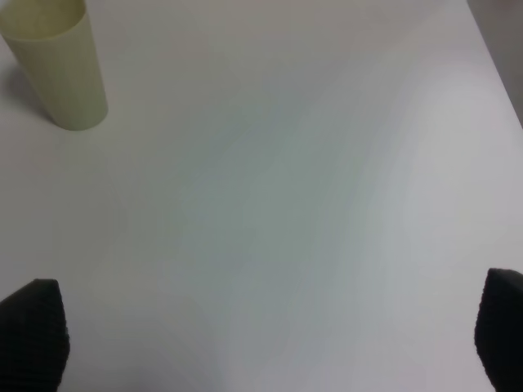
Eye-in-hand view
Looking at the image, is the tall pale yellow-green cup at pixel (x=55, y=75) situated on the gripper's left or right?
left
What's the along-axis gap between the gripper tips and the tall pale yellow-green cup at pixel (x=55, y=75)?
0.315 m
